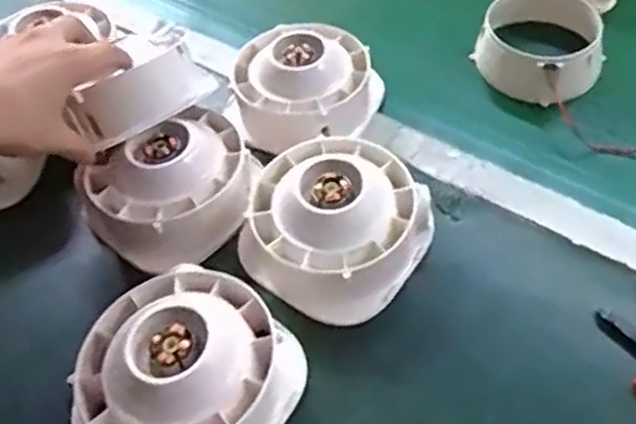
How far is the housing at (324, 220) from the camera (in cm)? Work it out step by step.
Opposite edges: (386, 149), (284, 301)
Physical size ≈ 14.4 cm
Apparent size = sqrt((386 - 284)^2 + (301 - 149)^2) = 183 px
Focal length ≈ 710 px
Depth = focal length * physical size / apparent size = 710 * 14.4 / 183 = 55.9 cm
